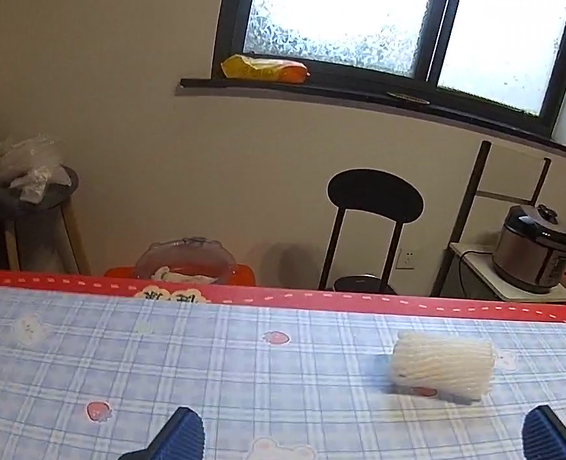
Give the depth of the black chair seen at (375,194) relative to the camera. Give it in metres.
1.00
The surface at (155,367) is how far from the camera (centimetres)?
40
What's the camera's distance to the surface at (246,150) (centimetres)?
121
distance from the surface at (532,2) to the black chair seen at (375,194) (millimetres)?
1160
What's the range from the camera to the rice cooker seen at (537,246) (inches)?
44
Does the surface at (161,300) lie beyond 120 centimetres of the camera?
No.
